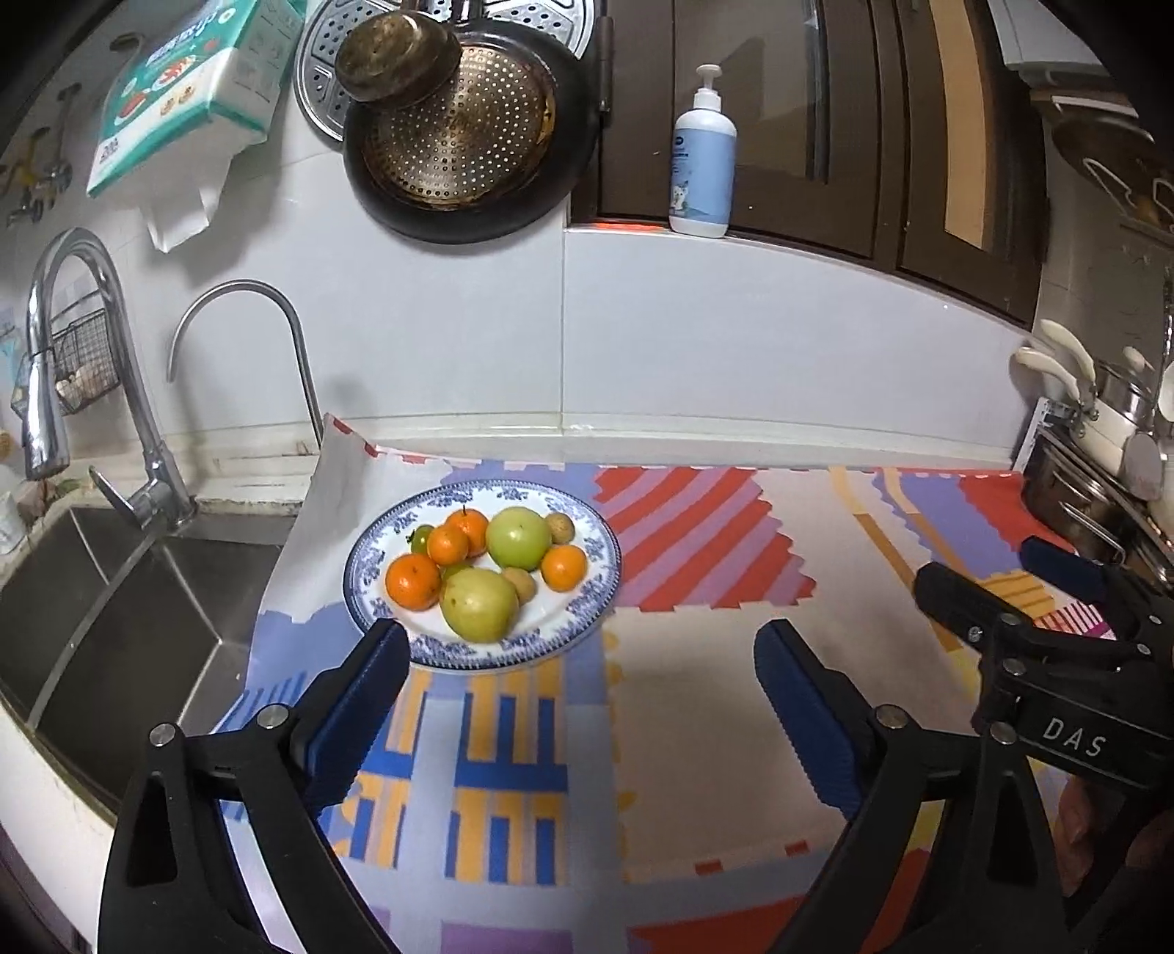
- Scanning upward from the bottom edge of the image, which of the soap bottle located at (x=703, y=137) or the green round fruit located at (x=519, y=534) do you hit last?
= the soap bottle
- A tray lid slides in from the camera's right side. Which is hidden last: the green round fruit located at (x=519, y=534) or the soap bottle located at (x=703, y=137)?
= the green round fruit
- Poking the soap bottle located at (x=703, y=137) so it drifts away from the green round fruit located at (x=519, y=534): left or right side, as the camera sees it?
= left
